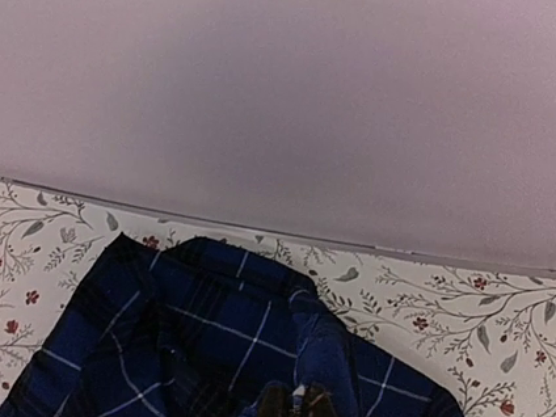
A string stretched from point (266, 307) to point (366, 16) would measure 275 mm.
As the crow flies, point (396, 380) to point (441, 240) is 177 mm.
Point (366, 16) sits 305 mm from the camera.
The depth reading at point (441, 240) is 479 mm.
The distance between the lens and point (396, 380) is 373 mm.
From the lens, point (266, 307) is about 423 mm away.
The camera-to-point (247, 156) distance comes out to 434 mm.
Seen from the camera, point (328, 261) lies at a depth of 478 mm.
